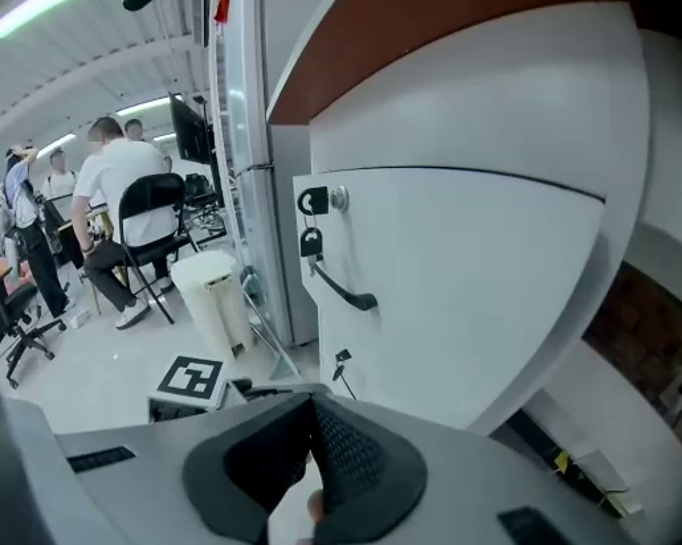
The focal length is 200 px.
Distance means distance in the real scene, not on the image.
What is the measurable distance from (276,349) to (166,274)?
44.12 inches

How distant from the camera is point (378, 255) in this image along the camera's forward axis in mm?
132

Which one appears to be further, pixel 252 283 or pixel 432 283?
pixel 252 283

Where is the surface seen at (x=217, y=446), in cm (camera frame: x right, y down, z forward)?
(-3.7, 5.4, 4.1)

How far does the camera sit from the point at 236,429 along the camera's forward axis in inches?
2.10

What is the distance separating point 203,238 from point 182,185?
4.645ft

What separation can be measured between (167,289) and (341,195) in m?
1.556

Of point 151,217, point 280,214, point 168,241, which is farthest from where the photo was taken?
point 168,241

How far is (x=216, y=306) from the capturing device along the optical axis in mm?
562

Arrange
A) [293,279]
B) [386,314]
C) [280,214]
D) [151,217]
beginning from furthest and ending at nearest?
[151,217], [293,279], [280,214], [386,314]

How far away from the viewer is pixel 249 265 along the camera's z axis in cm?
103.7

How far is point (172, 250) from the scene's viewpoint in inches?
36.12

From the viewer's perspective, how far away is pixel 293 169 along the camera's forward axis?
1.617ft

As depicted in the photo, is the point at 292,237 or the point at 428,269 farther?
the point at 292,237

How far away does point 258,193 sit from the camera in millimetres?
474

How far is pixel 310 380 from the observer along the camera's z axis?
0.626m

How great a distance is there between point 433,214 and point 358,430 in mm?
95

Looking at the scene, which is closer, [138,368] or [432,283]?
[432,283]

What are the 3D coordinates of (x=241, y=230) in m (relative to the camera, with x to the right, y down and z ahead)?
(-0.504, -0.225, 0.949)

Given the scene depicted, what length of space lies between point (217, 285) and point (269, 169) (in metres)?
0.358

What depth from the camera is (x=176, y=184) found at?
33.12 inches

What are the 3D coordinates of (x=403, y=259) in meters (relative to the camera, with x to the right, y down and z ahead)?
(0.035, -0.007, 0.112)

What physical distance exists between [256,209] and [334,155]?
14.60 inches
